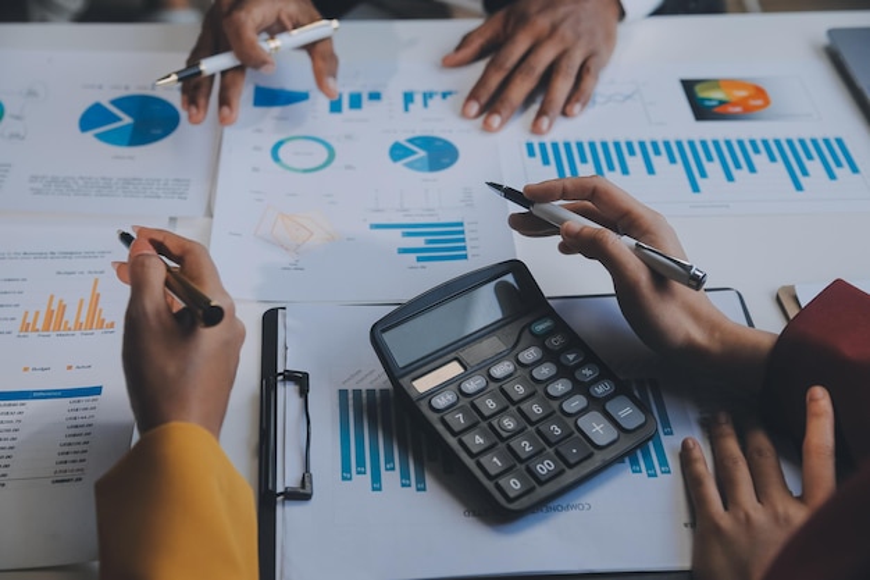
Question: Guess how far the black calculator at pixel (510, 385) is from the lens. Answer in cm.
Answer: ~80.3 cm

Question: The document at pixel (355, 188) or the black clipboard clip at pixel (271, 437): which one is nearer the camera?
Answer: the black clipboard clip

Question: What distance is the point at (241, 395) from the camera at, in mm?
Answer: ~827 mm

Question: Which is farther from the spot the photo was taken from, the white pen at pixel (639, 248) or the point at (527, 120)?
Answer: the point at (527, 120)

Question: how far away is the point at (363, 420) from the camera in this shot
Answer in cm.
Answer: ~81.0 cm

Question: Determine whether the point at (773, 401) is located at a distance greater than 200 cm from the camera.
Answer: nope

